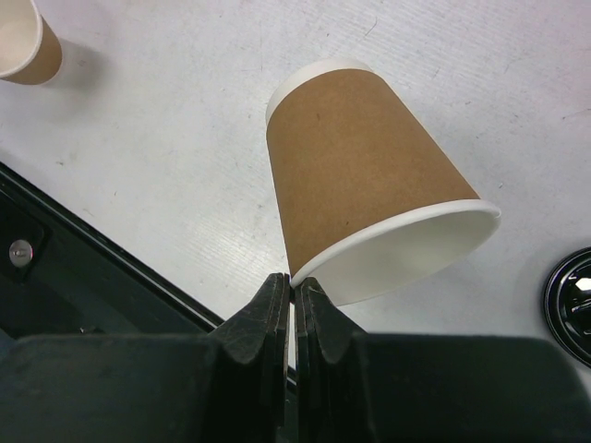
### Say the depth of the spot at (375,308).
around 12.0 in

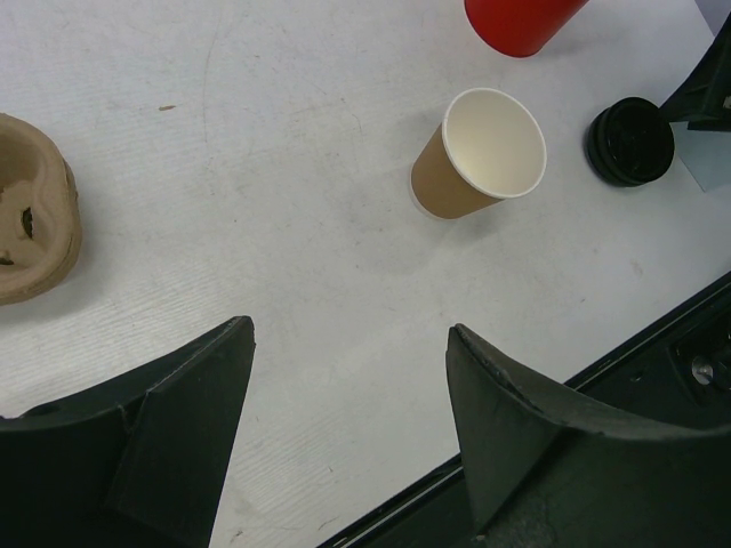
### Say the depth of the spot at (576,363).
around 16.6 in

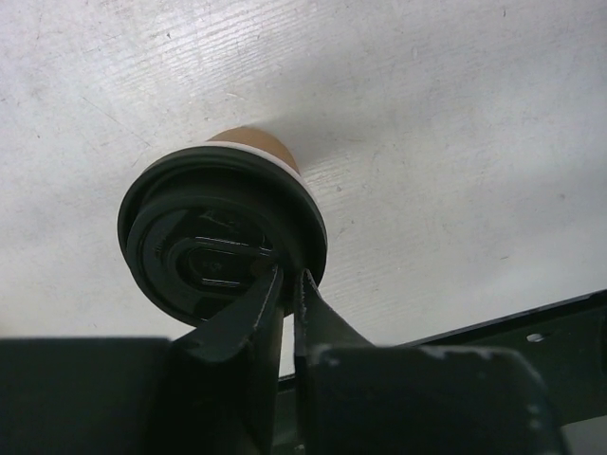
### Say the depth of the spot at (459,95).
around 9.1 in

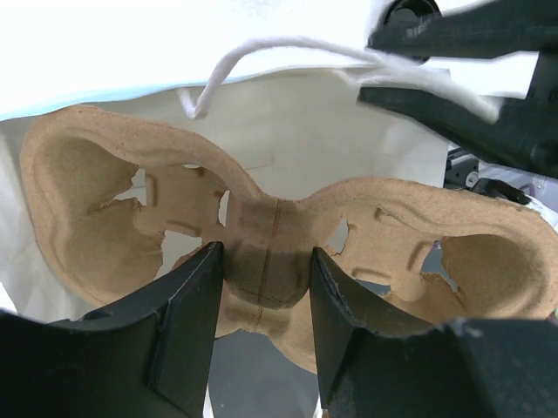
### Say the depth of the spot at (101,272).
around 6.6 in

